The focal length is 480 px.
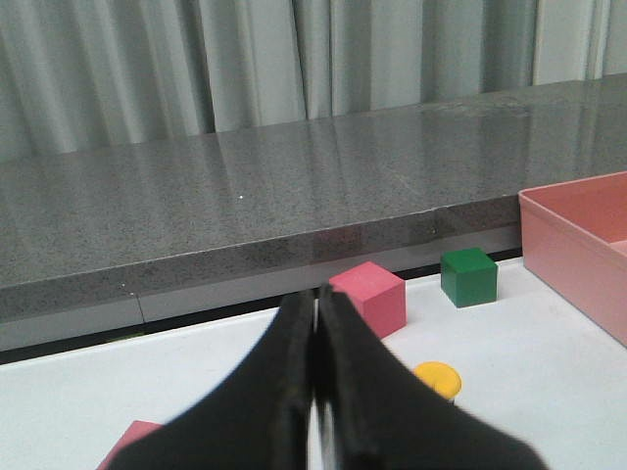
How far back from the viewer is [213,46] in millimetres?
945

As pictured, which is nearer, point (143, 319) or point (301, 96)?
point (143, 319)

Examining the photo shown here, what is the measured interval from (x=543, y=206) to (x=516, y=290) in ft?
0.375

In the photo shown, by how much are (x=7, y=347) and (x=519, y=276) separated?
61.3 cm

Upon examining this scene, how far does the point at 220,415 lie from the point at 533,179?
661mm

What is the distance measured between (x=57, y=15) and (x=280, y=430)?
1.048 meters

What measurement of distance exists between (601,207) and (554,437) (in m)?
0.345

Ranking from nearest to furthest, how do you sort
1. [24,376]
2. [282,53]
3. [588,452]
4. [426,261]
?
1. [588,452]
2. [24,376]
3. [426,261]
4. [282,53]

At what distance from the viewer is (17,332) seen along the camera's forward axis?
1.790 feet

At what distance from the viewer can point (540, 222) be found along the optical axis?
1.851 ft

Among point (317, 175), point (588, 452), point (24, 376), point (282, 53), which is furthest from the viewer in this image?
point (282, 53)

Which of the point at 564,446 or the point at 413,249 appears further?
the point at 413,249

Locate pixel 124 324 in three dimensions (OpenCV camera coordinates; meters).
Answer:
(-0.223, 0.131, 0.569)

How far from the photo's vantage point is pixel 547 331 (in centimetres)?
50.6

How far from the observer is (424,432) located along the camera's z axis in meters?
0.062

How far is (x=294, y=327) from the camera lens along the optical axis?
3.94 inches

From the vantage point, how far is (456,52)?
3.448ft

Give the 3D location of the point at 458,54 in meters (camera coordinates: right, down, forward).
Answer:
(0.314, -0.345, 1.050)

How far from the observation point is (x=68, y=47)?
93.2cm

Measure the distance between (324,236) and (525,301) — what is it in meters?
0.243

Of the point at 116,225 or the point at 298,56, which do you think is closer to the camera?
the point at 116,225

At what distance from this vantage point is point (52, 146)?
38.90 inches

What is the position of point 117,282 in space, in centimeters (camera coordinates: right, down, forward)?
(-22.1, 7.7, 54.1)
